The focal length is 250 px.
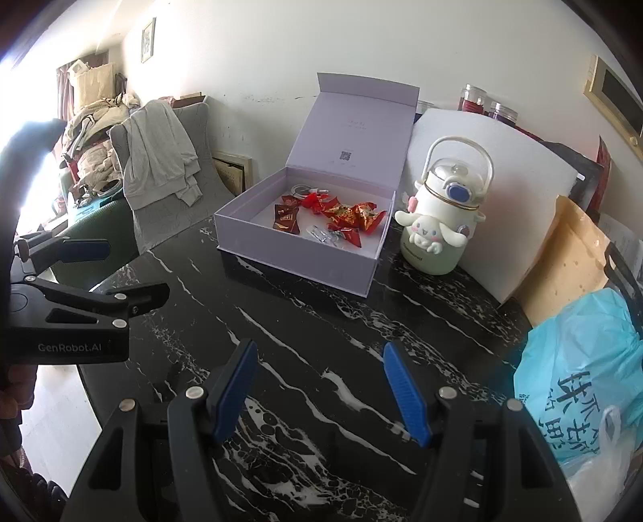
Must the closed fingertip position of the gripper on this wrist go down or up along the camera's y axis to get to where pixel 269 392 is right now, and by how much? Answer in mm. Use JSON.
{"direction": "down", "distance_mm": 68}

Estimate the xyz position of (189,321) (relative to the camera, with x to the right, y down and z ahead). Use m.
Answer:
(-0.149, 0.049, 0.251)

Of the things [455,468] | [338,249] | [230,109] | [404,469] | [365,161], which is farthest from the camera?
[230,109]

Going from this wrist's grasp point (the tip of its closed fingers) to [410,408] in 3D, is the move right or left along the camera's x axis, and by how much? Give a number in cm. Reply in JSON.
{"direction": "right", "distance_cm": 3.2}

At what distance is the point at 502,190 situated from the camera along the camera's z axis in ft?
0.895

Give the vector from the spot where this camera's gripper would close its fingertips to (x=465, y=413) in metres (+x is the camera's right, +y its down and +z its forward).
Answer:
(0.047, 0.008, -0.067)

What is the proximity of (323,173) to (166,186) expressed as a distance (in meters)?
0.699

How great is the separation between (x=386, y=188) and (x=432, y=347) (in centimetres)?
29.3

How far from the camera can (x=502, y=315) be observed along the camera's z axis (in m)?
0.296

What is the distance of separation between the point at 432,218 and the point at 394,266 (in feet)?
0.325

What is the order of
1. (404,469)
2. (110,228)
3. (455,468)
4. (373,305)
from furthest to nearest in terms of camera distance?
(110,228), (373,305), (404,469), (455,468)

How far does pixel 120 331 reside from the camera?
8.0cm

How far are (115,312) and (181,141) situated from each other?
987 mm

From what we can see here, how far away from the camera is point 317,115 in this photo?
454 mm

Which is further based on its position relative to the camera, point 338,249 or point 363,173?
point 363,173

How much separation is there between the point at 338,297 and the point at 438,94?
0.557 metres

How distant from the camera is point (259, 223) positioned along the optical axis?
15.64 inches

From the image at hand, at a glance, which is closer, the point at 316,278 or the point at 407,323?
the point at 407,323

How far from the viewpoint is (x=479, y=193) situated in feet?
0.818

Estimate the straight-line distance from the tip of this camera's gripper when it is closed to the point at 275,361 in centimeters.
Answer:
12.0

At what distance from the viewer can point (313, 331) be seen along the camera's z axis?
261mm

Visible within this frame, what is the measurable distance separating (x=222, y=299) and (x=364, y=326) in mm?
169

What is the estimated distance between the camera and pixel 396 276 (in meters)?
0.337

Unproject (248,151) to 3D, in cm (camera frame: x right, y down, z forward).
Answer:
(-30.3, -53.7, 91.7)

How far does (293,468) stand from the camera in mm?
157

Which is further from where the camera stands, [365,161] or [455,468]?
[365,161]

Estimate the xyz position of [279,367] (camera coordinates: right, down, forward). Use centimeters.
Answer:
(-3.9, 8.7, 22.7)
